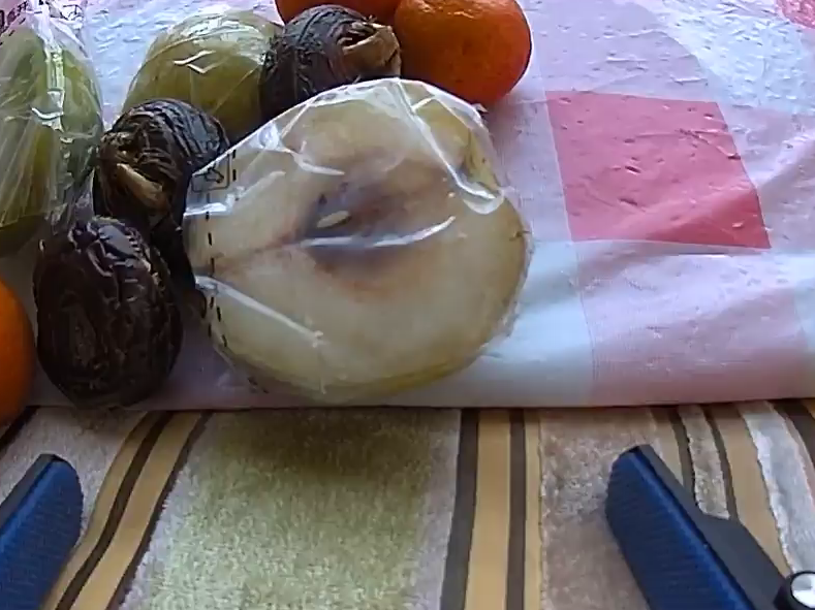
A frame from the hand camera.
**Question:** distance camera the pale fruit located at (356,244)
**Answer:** about 11.2 cm

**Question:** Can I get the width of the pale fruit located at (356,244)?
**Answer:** about 5.8 cm

